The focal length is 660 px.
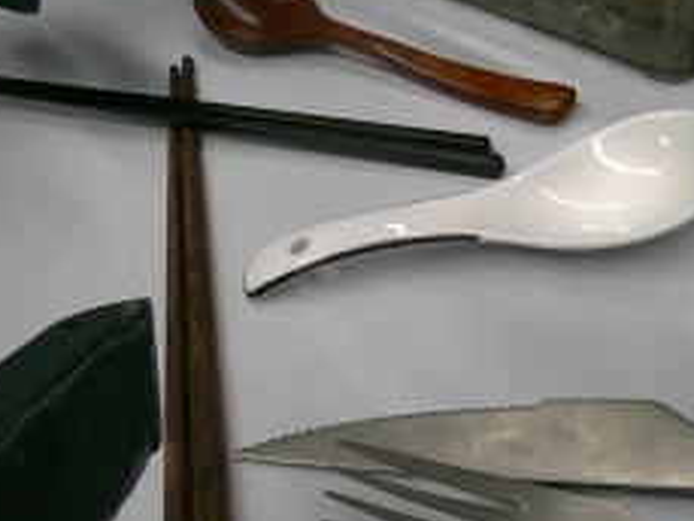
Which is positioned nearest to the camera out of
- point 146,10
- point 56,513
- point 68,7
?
point 56,513

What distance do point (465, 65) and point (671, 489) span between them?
0.554 ft

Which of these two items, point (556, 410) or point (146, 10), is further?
point (146, 10)

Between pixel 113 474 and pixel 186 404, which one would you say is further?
pixel 186 404

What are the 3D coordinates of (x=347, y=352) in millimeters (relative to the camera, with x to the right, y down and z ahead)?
(0, 24, 169)

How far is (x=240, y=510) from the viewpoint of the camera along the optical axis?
14.7cm

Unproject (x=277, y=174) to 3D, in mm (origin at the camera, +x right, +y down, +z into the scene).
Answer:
(-23, -29, 226)

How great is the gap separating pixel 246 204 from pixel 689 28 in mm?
150

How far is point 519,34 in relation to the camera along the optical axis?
0.25 meters

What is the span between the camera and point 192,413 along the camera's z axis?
0.536 ft

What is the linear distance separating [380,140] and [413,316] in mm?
71

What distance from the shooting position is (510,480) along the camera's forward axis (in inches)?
5.28

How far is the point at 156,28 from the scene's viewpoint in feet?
1.07

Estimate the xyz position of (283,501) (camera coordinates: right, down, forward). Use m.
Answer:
(-0.014, 0.053, 0.146)

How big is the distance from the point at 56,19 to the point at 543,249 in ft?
1.00

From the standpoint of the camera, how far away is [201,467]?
152mm

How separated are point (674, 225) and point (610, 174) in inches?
1.09

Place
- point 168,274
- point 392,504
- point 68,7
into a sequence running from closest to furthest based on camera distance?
point 392,504 < point 168,274 < point 68,7

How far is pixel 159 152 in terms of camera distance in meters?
0.25

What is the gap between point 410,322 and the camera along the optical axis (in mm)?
171

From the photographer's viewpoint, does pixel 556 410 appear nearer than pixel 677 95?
Yes

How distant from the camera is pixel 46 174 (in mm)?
261

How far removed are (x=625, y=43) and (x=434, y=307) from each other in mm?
117
